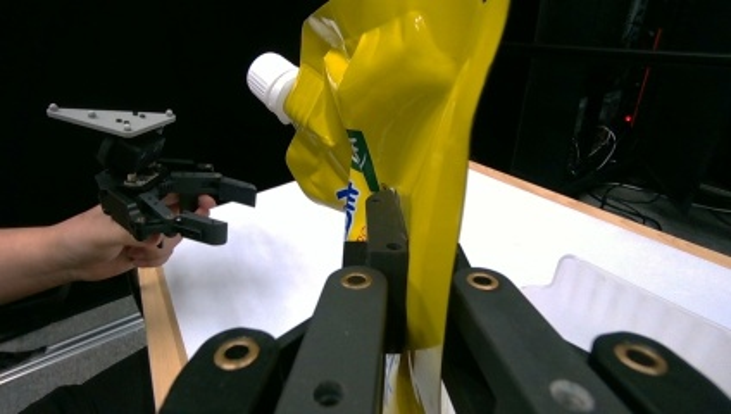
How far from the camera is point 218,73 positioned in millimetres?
1021

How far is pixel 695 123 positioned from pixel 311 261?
1609 mm

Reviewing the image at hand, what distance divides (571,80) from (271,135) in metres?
1.134

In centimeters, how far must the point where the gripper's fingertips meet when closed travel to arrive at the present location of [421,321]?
4.1

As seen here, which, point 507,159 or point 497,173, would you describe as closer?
point 497,173

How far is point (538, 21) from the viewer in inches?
55.33

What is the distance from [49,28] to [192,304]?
836 mm

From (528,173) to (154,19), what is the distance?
1453 mm

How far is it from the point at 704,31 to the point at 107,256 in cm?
182.1

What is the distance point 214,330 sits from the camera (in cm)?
38.4

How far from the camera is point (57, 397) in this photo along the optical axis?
0.396 meters

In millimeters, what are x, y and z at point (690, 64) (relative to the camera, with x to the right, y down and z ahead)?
(760, -332, 870)

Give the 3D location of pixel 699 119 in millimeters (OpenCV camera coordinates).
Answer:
(1216, -316, 1354)

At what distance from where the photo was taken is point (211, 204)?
401 mm

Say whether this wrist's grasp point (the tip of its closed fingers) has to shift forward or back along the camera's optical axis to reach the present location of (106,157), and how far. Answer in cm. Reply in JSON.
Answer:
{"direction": "forward", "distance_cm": 21.6}

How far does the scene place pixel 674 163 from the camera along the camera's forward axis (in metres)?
1.472

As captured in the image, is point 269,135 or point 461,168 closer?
point 461,168

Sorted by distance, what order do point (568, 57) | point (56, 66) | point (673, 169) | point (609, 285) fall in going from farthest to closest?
point (673, 169) → point (568, 57) → point (56, 66) → point (609, 285)

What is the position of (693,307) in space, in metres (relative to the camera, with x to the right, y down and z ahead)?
(0.307, 0.095, 0.347)

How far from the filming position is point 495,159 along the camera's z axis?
1.670 m

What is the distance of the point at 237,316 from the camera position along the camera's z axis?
1.307 feet

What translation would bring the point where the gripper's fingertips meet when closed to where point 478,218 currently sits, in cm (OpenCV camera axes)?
(14.8, 0.9, 40.4)

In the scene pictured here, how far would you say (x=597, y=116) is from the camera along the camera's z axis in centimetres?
169.1

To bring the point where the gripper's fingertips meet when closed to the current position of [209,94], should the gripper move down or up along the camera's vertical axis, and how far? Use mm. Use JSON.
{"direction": "up", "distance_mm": 318}

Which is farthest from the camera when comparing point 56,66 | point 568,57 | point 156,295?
point 568,57

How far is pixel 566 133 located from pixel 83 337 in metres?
1.919

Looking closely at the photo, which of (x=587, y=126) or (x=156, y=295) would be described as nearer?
(x=156, y=295)
